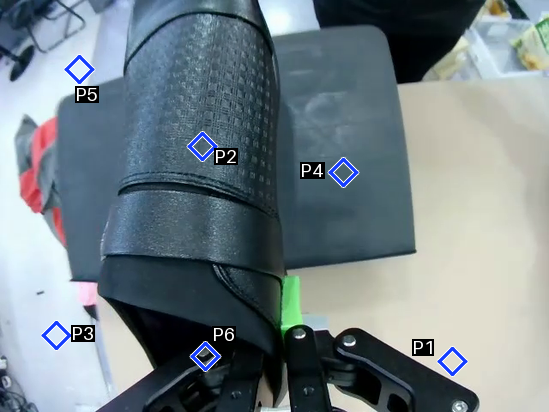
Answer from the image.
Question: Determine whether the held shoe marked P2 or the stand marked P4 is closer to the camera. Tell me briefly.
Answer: Should be the held shoe.

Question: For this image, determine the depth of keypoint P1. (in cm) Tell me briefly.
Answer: 33.5 centimeters.

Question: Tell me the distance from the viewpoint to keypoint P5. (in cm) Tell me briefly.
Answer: It's 165.4 centimeters away.

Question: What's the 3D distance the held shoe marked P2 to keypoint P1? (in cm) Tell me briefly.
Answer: Around 41.4 centimeters.

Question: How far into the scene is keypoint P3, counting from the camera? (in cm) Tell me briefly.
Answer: It's about 143.2 centimeters away.

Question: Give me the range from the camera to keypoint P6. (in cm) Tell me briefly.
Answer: About 9.5 centimeters from the camera.

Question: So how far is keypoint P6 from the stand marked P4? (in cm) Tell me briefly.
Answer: roughly 25.0 centimeters

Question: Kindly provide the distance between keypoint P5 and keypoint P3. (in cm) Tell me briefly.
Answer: I'd say 172.4 centimeters.

